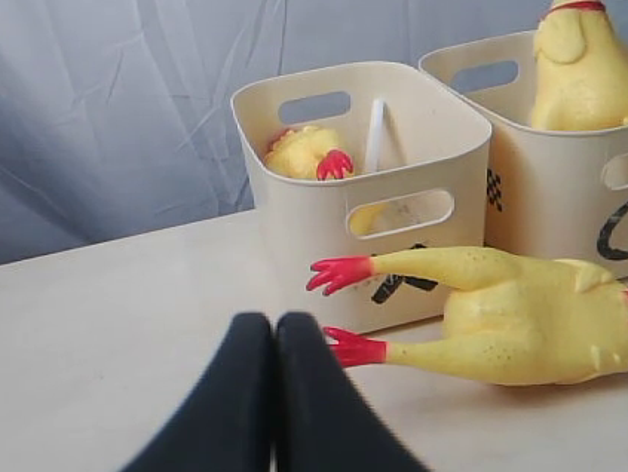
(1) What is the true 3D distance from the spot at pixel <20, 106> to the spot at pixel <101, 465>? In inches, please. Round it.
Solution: approximately 20 inches
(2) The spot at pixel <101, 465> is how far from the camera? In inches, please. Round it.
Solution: approximately 19 inches
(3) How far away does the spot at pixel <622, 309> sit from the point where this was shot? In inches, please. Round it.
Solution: approximately 20 inches
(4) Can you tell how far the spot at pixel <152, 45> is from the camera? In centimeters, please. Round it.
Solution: approximately 82 centimeters
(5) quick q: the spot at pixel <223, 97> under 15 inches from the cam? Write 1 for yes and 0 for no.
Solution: 0
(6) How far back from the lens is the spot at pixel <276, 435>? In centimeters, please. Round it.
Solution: approximately 10 centimeters
